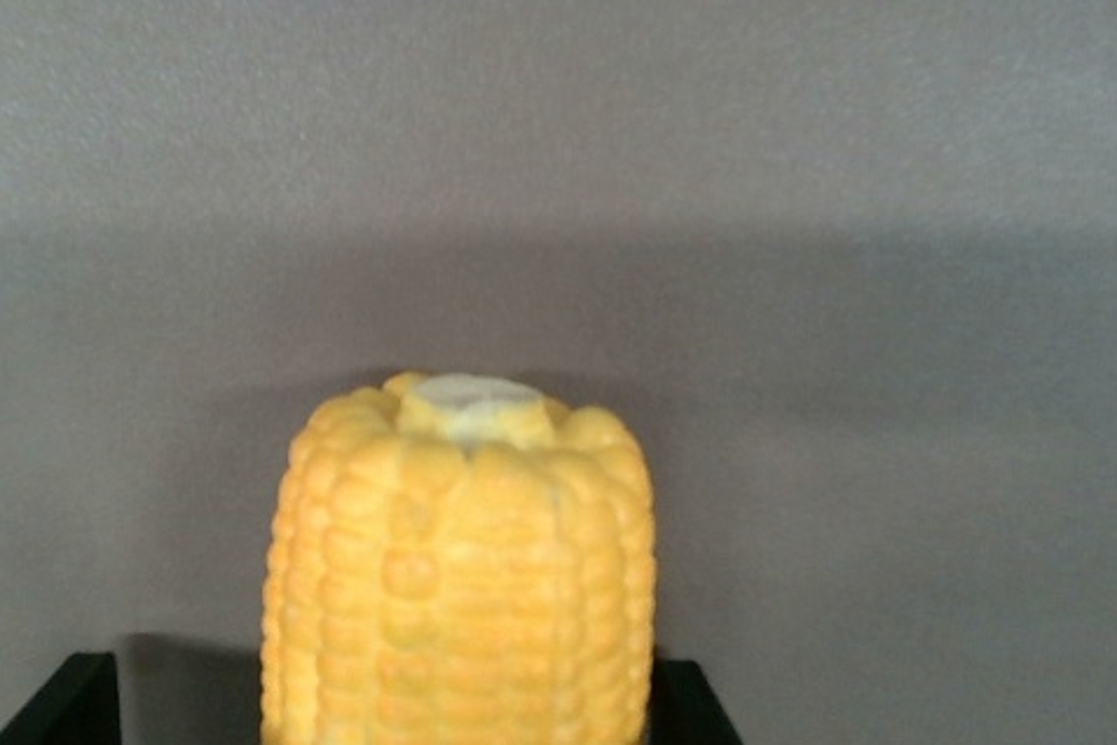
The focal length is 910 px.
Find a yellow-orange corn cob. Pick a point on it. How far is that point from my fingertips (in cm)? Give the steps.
Where the fingertips would meet: at (393, 680), depth ~ 16.4 cm
Yellow-orange corn cob: at (462, 654), depth ~ 10.1 cm
Forward = object depth - fingertip depth = 10.1 - 16.4 = -6.3 cm
Right of the fingertips ~ 1.2 cm
Down from the fingertips ~ -2.6 cm
Distance = sqrt(forward**2 + right**2 + down**2) = sqrt((-6.3)**2 + 1.2**2 + (-2.6)**2) = 6.9 cm
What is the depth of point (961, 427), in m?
0.141
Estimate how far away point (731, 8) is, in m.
0.131
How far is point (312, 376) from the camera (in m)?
0.141
